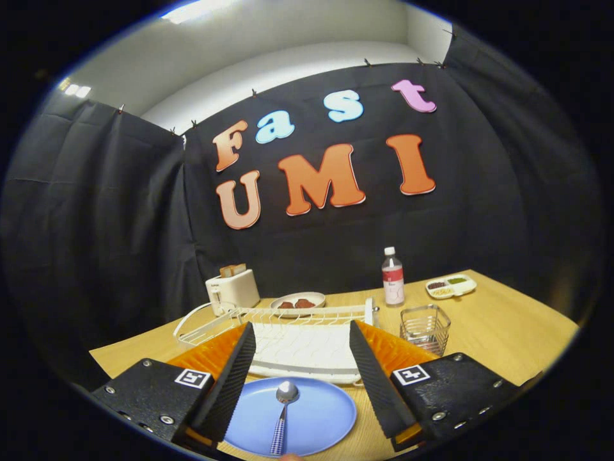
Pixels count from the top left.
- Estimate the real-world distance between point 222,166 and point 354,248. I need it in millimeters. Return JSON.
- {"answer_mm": 854}
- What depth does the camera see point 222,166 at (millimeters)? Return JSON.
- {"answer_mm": 1051}
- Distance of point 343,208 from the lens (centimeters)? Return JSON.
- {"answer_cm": 83.7}
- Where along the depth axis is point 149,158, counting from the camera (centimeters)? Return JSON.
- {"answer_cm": 94.6}
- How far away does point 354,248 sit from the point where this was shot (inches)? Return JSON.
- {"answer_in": 32.5}
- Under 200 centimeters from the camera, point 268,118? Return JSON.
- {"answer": true}
